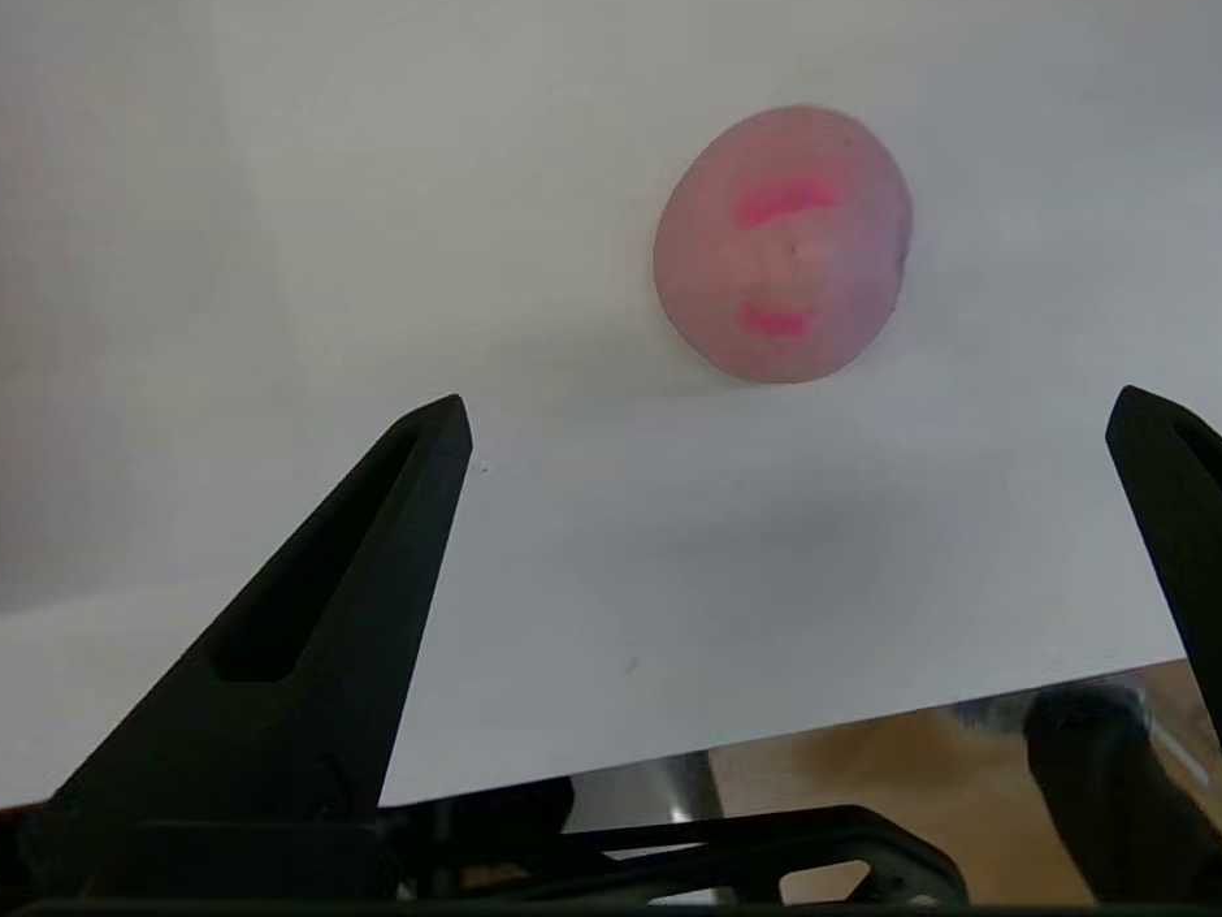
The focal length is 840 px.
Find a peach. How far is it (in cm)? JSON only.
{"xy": [783, 247], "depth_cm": 19.2}
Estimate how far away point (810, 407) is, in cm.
24.6
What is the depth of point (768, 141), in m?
0.214
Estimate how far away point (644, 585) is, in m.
0.255
